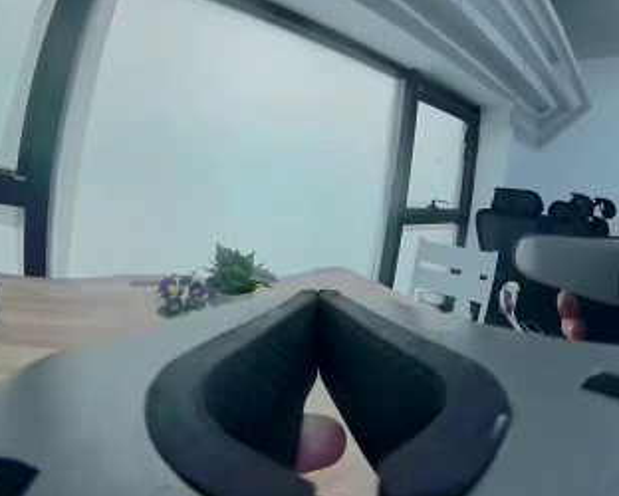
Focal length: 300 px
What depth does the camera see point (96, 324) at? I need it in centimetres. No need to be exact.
54 cm
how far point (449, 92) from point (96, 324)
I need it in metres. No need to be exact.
2.18 m
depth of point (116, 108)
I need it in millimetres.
866 mm
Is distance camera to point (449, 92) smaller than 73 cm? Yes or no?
no
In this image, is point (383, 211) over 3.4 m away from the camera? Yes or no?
no
